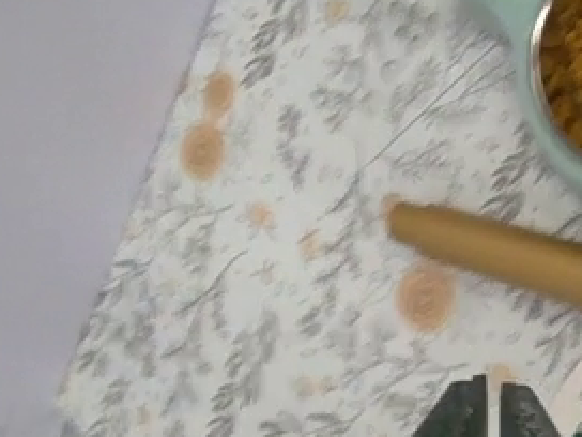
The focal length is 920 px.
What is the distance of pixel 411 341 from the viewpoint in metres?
0.537

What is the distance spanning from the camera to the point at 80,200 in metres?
0.665

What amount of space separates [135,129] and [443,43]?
23.5cm

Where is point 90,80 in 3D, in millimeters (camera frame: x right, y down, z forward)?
(-119, -85, 624)

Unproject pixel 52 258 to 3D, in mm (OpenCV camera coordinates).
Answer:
(-156, 28, 675)

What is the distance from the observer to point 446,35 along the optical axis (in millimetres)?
532

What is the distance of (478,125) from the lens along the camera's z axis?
1.690 ft

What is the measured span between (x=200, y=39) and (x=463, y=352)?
11.43 inches

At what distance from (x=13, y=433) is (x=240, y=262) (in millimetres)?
238

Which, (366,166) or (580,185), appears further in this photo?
(366,166)

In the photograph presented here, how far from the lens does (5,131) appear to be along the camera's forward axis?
0.602 m

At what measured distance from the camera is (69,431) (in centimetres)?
75.2

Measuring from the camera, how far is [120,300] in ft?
2.307

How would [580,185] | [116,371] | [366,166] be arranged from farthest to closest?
[116,371] > [366,166] > [580,185]

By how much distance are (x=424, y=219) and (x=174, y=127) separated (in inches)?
9.17

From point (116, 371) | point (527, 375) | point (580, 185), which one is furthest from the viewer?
point (116, 371)

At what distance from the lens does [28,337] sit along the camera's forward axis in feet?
2.276

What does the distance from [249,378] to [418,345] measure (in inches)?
5.32

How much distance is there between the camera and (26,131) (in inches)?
24.12

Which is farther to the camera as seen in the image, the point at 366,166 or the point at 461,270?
the point at 366,166

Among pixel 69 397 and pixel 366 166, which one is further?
pixel 69 397

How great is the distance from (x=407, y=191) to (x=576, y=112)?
134 millimetres

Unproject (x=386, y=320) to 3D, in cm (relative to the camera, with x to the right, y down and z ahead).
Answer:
(5.8, 6.1, 55.0)
